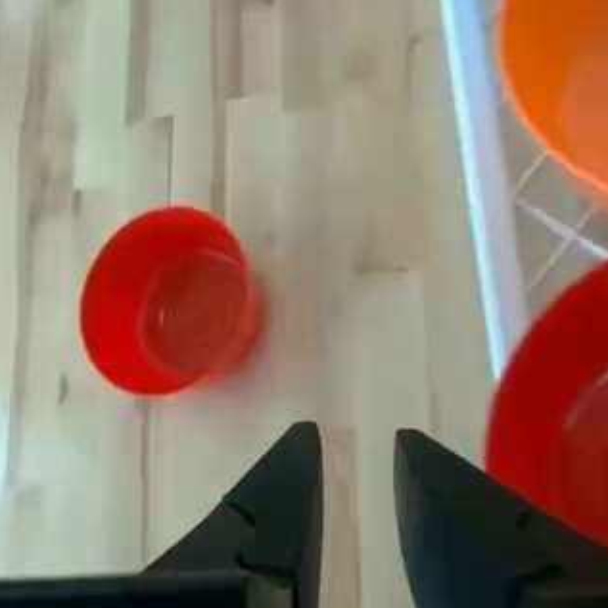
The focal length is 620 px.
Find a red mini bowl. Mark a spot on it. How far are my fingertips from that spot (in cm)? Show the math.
Where the fingertips would meet: at (364, 454), depth ≈ 11.0 cm
Red mini bowl: at (171, 302), depth ≈ 42.3 cm
Ahead = object depth - fingertip depth = 42.3 - 11.0 = 31.3 cm
Right of the fingertips ≈ -10.2 cm
Down from the fingertips ≈ -4.8 cm
Total distance = √(ahead² + right² + down²) = √(31.3² + (-10.2)² + (-4.8)²) = 33.3 cm
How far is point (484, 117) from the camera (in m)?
0.22
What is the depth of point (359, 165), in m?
0.40
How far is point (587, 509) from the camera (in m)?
0.17
